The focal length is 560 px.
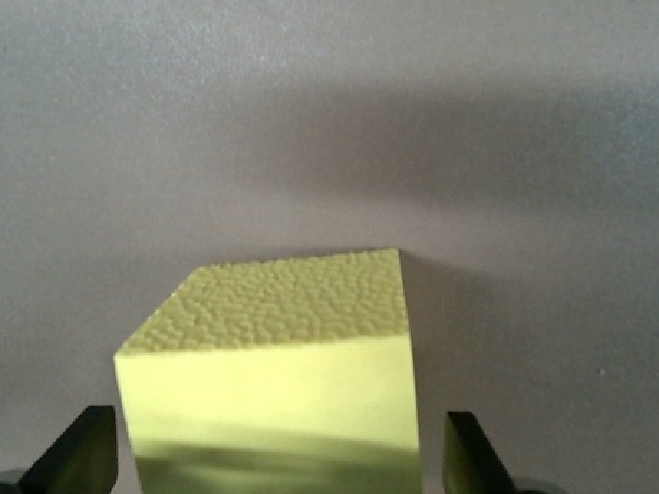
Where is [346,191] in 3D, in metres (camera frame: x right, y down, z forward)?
(0.005, -0.016, 0.158)

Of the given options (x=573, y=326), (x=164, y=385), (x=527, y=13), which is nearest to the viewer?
(x=164, y=385)

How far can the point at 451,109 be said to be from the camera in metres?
0.150

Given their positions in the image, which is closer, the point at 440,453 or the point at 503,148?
the point at 503,148

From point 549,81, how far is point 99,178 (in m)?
0.129

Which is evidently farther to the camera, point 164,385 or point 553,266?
point 553,266

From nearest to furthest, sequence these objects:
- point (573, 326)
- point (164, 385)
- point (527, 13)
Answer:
point (164, 385) < point (527, 13) < point (573, 326)

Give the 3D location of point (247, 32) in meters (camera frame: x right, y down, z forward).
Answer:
(-0.022, -0.058, 0.148)

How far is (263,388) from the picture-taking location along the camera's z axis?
4.31 inches

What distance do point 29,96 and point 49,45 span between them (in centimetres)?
1.6

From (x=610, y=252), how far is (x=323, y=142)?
0.086m

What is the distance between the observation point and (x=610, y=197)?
0.153 metres

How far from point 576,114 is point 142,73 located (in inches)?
4.67

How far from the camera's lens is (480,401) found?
172mm

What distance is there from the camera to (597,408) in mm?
170

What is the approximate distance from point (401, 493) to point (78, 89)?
0.441ft

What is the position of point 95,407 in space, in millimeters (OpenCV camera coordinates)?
(-61, 42, 145)

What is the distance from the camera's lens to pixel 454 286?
0.163 m

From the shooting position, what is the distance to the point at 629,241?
15.6cm

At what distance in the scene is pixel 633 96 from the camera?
14.5 cm

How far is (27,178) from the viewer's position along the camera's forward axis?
0.164 meters

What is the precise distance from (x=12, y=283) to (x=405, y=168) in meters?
0.128

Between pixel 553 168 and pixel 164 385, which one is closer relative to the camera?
pixel 164 385
